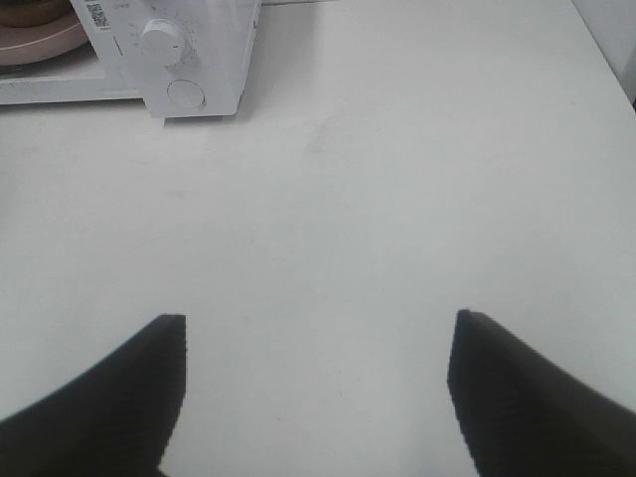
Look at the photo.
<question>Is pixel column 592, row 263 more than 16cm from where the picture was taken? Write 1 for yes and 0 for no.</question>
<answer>1</answer>
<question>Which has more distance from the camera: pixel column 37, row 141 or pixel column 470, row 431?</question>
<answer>Pixel column 37, row 141.</answer>
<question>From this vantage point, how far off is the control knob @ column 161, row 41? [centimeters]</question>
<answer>42.4cm.</answer>
